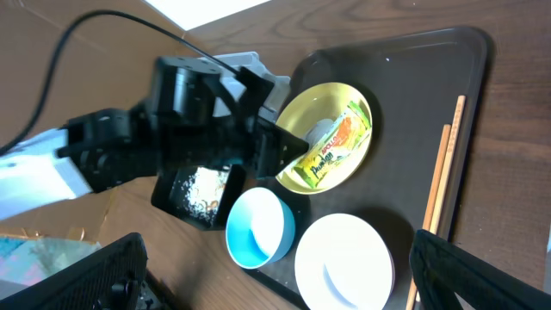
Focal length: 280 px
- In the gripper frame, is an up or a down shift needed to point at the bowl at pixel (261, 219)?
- Go down.
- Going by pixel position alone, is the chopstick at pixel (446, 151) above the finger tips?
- Yep.
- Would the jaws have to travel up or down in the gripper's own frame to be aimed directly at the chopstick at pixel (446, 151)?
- You'd move down.
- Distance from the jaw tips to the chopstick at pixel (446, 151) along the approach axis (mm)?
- Roughly 222 millimeters.
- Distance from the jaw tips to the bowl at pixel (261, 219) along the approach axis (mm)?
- Roughly 306 millimeters.
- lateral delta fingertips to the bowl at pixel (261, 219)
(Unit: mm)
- Best guess: 22 millimeters to the left.
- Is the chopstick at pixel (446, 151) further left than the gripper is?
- Nope.
